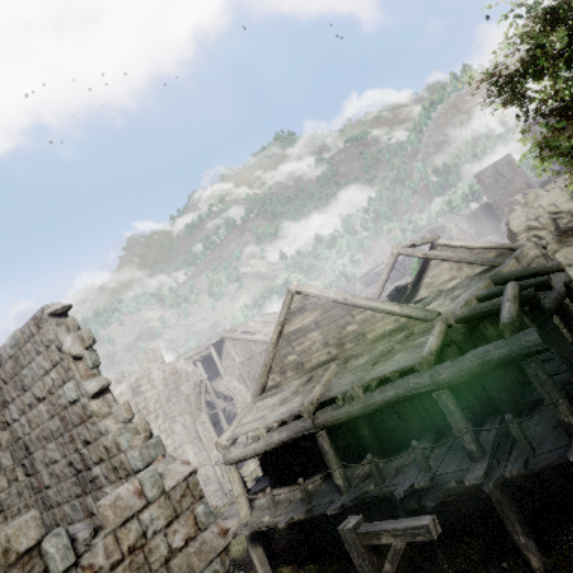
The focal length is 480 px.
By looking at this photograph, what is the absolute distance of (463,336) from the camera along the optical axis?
47.5 ft

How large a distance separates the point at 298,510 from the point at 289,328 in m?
5.78

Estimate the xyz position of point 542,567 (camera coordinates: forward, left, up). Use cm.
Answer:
(1202, -587, -632)

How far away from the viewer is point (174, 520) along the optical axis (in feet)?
27.0

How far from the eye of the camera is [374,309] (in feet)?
52.3

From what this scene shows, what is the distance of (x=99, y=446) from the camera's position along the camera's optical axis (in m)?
9.73

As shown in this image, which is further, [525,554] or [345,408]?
[345,408]

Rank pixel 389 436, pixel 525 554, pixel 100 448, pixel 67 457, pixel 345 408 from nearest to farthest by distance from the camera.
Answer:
pixel 100 448
pixel 67 457
pixel 525 554
pixel 345 408
pixel 389 436

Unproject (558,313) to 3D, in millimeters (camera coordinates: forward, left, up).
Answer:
(14863, -8282, -755)

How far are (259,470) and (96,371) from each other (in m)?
19.3

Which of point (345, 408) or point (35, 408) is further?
point (345, 408)

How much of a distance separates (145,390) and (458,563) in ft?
81.9

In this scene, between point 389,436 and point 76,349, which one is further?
point 389,436

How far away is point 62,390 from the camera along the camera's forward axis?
400 inches

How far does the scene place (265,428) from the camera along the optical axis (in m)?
16.6

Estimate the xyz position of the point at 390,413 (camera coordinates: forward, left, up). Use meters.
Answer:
(16.23, -3.38, -3.97)

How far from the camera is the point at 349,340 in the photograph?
16.9 m

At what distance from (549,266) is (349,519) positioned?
42.8 ft

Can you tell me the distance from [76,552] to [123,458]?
7.50 feet

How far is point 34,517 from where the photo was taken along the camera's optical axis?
270 inches

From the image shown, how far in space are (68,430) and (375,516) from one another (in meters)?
11.0

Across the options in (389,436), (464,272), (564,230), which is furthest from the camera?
(564,230)

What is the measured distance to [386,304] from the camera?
51.6 ft
